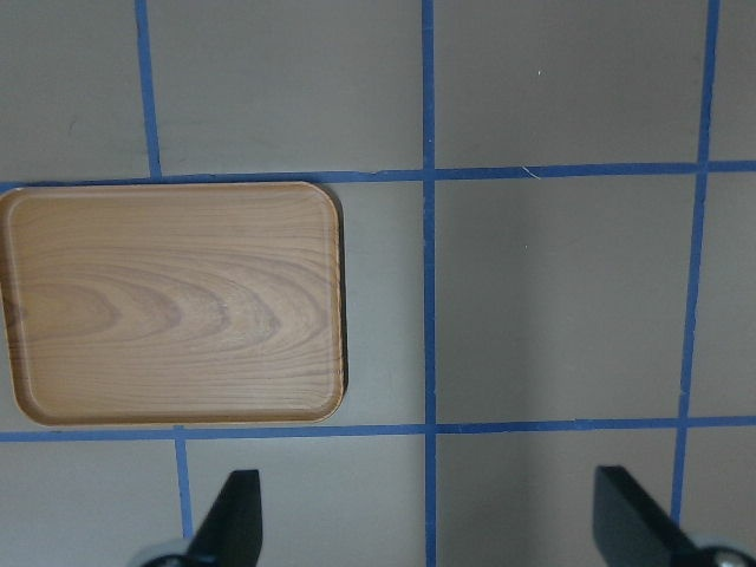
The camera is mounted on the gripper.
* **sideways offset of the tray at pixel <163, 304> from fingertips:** 21.4 cm left
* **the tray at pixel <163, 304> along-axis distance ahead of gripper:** 34.7 cm
